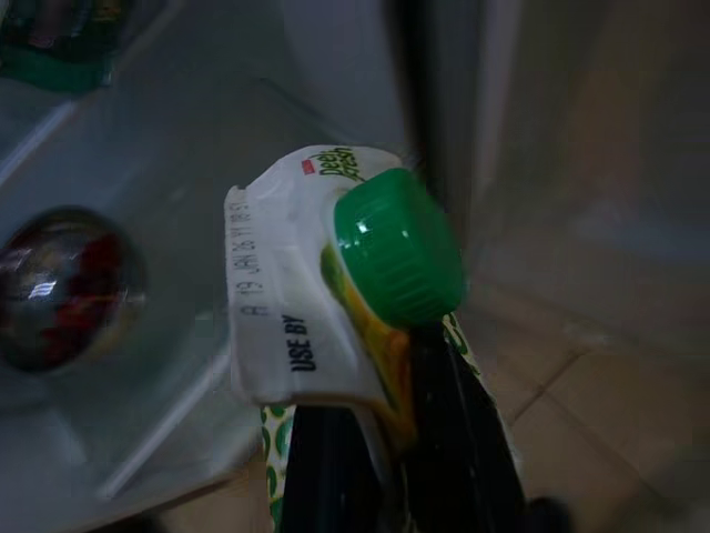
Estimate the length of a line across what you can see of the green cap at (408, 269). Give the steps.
Actual span ≈ 2.4 cm
Opposite edges: (369, 180), (432, 321)
Apparent span = √((432 - 369)² + (321 - 180)²) = 154 px
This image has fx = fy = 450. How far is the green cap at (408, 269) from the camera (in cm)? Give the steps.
Depth = focal length × actual span / apparent span = 450 × 2.4 / 154 = 7.0 cm
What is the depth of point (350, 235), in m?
0.07
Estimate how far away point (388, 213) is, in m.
0.06
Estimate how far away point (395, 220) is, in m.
0.06
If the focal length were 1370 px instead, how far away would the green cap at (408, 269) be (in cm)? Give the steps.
Depth = focal length × actual span / apparent span = 1370 × 2.4 / 154 = 21.4 cm
